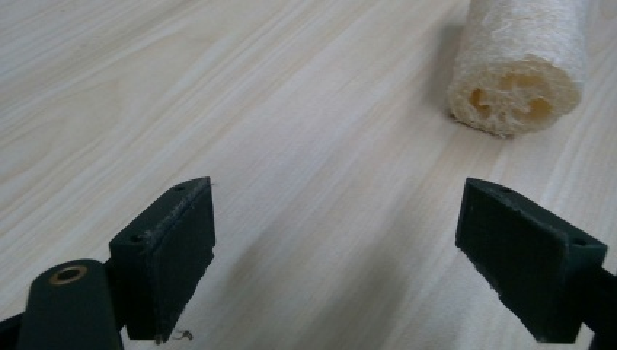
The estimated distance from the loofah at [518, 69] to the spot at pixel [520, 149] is 4.8 cm.
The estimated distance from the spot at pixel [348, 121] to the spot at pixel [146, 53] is 11.3 cm.
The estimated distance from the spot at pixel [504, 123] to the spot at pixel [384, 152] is 5.5 cm.
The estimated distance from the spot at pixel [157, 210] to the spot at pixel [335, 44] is 14.0 cm.
